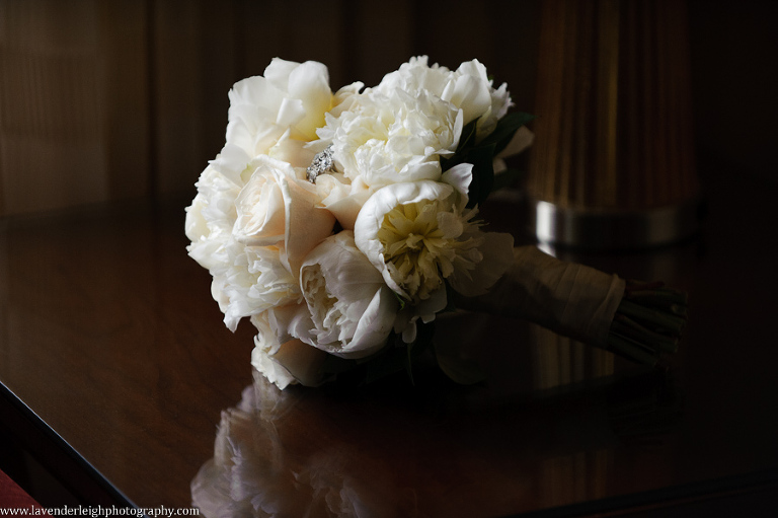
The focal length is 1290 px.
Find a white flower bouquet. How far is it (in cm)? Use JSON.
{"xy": [381, 223], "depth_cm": 68.6}
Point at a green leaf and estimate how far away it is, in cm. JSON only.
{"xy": [481, 173], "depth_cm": 74.7}
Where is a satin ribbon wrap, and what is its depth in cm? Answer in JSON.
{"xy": [554, 295], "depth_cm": 80.4}
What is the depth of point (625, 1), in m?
0.986
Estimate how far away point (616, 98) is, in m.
1.004
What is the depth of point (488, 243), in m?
0.733
